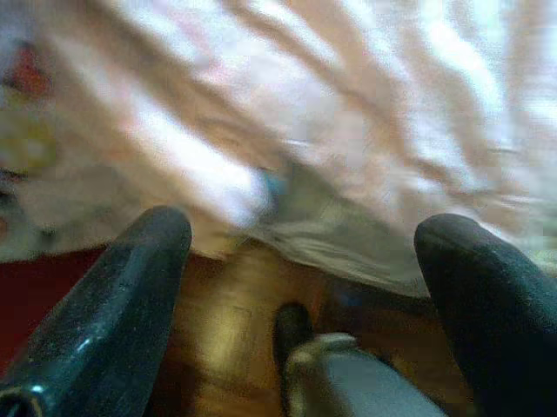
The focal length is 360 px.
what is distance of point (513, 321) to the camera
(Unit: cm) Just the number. 6.3
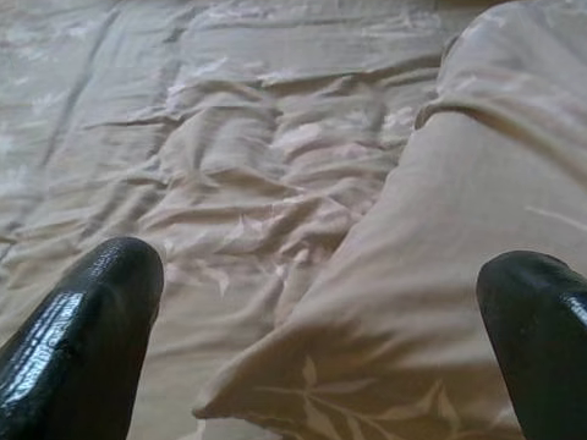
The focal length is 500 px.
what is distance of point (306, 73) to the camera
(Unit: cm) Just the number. 71.9
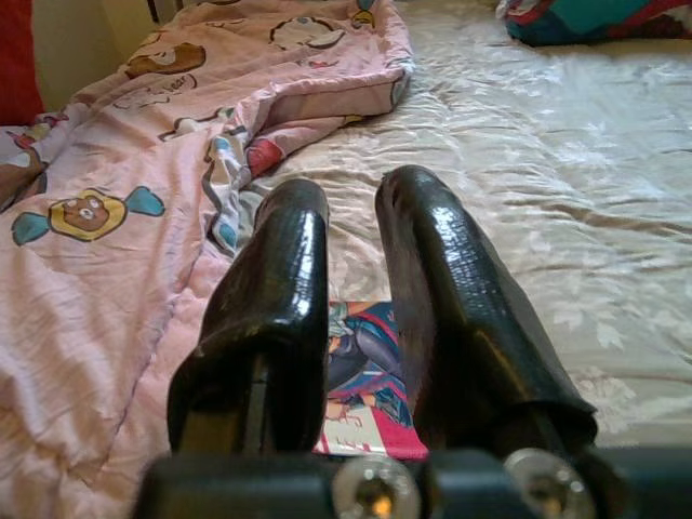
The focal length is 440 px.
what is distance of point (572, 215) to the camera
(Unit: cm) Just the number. 55.6
